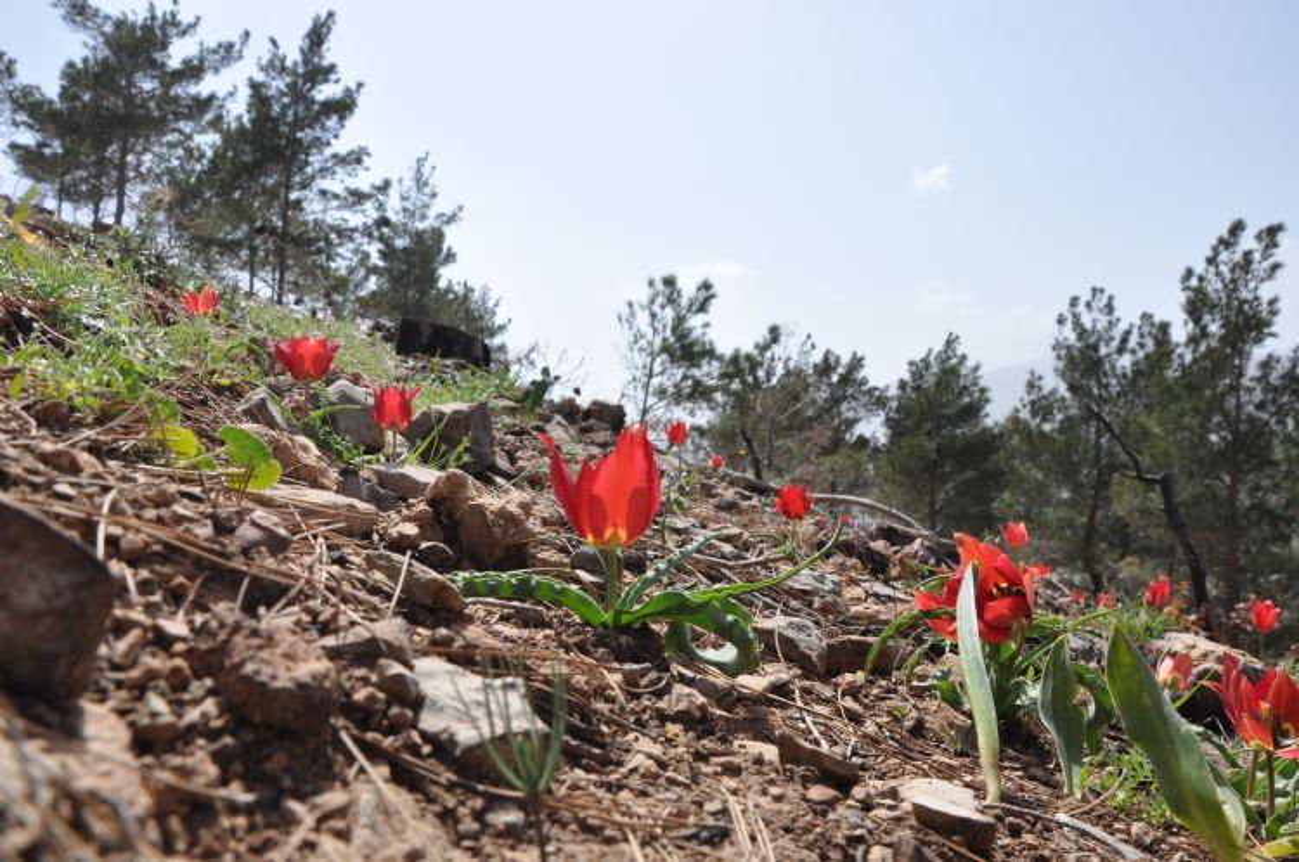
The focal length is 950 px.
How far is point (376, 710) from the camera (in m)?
0.400
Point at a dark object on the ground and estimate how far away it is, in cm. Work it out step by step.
Pixel: (439, 341)
Endpoints: (390, 331), (491, 353)
Size in pixels = √((491 - 390)² + (353 - 331)²) = 103 px
True size ≈ 23.7 cm
Distance from the camera = focal length × true size / size in pixels = 950 × 23.7 / 103 = 218.6 cm
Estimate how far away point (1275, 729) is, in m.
0.584
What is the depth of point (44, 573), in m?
0.324
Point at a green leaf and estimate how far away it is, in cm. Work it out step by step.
Pixel: (979, 682)
Endpoints: (967, 566), (995, 804)
Size in pixels = √((995 - 967)² + (804 - 566)²) = 240 px
True size ≈ 13.6 cm
Distance from the camera = focal length × true size / size in pixels = 950 × 13.6 / 240 = 53.8 cm
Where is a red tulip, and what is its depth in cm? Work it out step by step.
Pixel: (989, 596)
Endpoints: (917, 606), (1048, 572)
Size in pixels = √((1048 - 917)² + (606 - 572)²) = 135 px
True size ≈ 8.7 cm
Distance from the camera = focal length × true size / size in pixels = 950 × 8.7 / 135 = 61.2 cm
